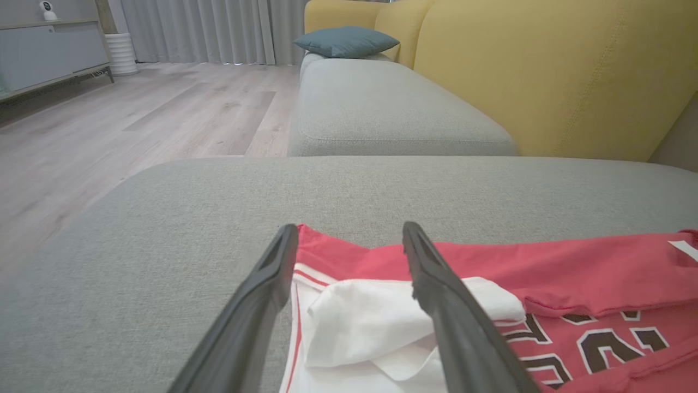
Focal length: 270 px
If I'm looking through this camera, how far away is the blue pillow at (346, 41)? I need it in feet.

4.8 feet

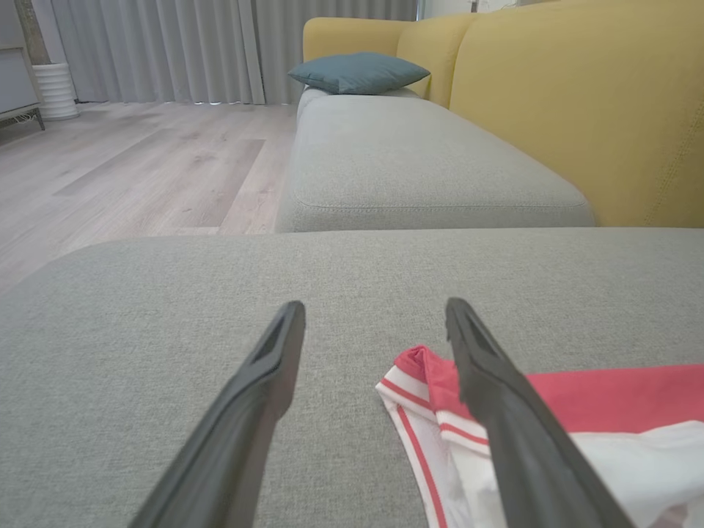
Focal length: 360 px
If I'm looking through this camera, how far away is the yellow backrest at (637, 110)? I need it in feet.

1.8 feet

